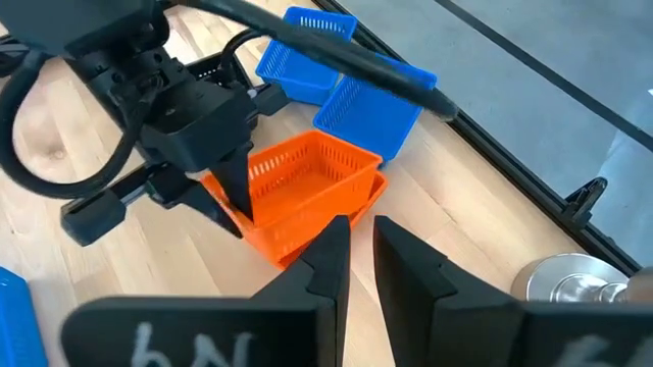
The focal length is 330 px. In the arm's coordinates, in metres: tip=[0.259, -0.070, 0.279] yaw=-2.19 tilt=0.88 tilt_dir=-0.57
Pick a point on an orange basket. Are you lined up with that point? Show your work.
Orange basket: at (307, 173)
Going straight down, the gripper lands at: (349, 332)
Gap right in the picture ≈ -0.047 m
Gap up in the picture ≈ 0.176 m
Picture right, in the arm's axes = (cos(yaw), sin(yaw)) = (cos(-2.19), sin(-2.19)) = (-0.580, -0.814)
Picture up, in the arm's axes = (-sin(yaw), cos(yaw)) = (0.814, -0.580)
Move = gap right · picture right + gap up · picture up = -0.047 · (-0.580, -0.814) + 0.176 · (0.814, -0.580) = (0.171, -0.064) m
New position = tip + move = (0.259, -0.070) + (0.171, -0.064) = (0.430, -0.134) m
Distance to move = √(0.171² + (-0.064)²) = 0.183 m
Lined up (within 0.02 m)? 0.183 ≥ 0.02, so no
